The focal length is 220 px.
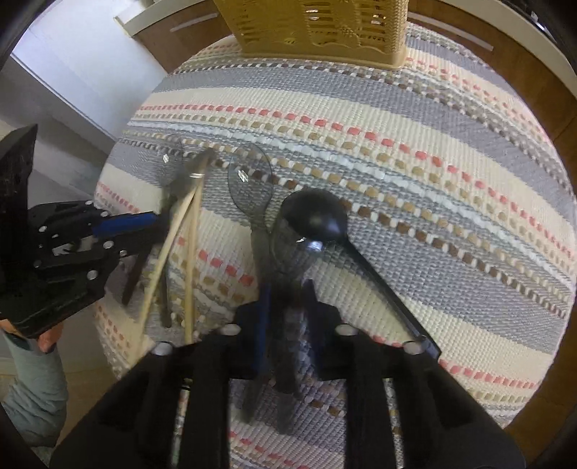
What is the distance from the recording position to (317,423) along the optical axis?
0.353 ft

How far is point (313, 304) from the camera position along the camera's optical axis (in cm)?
10.0

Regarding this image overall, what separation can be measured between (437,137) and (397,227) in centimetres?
8.1

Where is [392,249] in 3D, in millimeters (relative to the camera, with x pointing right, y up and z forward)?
(63, -9, 122)

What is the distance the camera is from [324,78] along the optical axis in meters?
0.161

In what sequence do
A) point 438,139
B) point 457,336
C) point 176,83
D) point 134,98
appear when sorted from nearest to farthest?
point 457,336, point 438,139, point 176,83, point 134,98

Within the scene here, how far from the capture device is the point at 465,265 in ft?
0.349

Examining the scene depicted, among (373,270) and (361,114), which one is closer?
(373,270)

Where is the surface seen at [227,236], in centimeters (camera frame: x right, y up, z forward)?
(-4.2, -0.1, 15.0)

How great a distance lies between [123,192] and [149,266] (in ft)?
0.346

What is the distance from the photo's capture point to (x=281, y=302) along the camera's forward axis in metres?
0.130

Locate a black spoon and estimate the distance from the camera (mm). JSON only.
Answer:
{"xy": [317, 216], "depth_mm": 120}

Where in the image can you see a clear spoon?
(292, 248)

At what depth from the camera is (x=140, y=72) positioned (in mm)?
380

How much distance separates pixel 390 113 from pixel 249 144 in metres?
0.114

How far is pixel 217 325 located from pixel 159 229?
0.089 meters

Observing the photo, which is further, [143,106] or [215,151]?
[143,106]

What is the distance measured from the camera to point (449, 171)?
0.120 m

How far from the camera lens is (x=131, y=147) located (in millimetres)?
215
